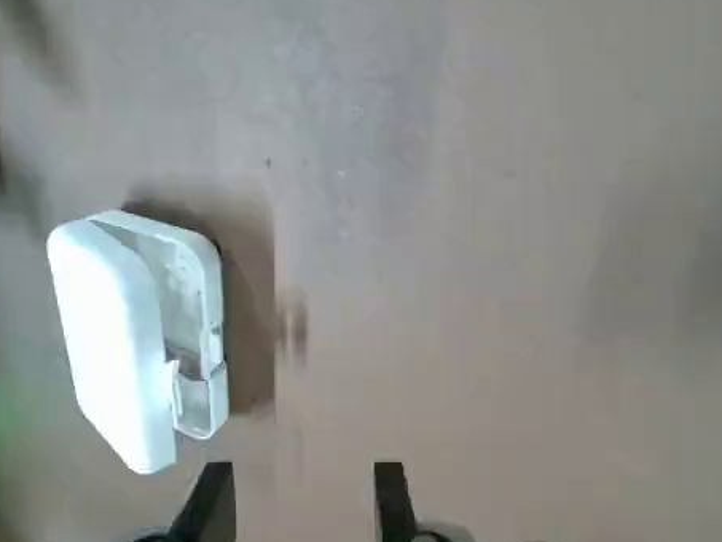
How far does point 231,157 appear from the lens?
252 millimetres

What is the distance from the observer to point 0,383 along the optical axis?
16.62 inches

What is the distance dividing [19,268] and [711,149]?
0.349 m

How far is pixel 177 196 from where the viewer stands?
27.5 centimetres

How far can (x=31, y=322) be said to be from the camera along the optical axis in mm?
371

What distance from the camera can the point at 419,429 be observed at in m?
0.265

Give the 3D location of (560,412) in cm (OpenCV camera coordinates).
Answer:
(7.4, 5.2, 23.1)

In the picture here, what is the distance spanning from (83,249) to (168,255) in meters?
0.034

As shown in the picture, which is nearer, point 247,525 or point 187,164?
point 187,164

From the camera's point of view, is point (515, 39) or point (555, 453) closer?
point (515, 39)

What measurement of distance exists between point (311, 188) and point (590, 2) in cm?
11.5

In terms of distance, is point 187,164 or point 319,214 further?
point 187,164

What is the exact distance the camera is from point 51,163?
304 mm

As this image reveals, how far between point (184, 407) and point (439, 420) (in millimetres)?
131

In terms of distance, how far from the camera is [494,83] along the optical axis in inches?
7.66

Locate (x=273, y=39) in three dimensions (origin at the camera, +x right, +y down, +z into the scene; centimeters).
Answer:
(-3.2, -8.4, 22.3)

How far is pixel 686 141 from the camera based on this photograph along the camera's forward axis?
17.8 centimetres

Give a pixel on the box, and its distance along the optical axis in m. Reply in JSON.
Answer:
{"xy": [131, 338], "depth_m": 0.255}
